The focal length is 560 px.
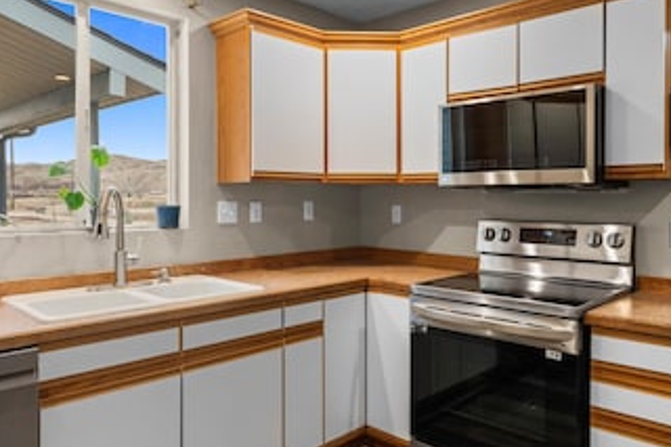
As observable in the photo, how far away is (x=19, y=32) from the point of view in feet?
8.35

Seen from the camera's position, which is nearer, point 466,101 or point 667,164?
point 667,164

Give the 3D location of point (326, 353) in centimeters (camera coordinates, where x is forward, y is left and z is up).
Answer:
(273, 3, -62)

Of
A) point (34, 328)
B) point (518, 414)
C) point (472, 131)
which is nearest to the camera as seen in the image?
point (34, 328)

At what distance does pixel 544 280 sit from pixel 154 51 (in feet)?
7.63

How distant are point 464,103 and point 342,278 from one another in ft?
3.51

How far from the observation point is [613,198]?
8.48ft

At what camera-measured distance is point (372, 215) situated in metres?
3.78

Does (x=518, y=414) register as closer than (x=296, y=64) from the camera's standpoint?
Yes

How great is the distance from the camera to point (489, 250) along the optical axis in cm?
302

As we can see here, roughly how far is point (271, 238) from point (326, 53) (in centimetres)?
111

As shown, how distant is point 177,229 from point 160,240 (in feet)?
0.33

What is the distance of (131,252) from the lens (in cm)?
276

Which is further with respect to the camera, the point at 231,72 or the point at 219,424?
the point at 231,72

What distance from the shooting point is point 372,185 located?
12.4ft

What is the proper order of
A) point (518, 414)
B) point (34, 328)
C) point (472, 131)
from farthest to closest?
point (472, 131)
point (518, 414)
point (34, 328)

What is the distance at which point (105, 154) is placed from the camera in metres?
2.59

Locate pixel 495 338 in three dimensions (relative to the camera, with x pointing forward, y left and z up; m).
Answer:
(2.25, -0.67, -0.47)

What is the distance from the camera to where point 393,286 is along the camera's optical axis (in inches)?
109

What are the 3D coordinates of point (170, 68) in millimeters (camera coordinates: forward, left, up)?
(2967, 844, 817)

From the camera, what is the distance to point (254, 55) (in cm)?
288

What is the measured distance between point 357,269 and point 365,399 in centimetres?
73

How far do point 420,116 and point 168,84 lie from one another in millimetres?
1352
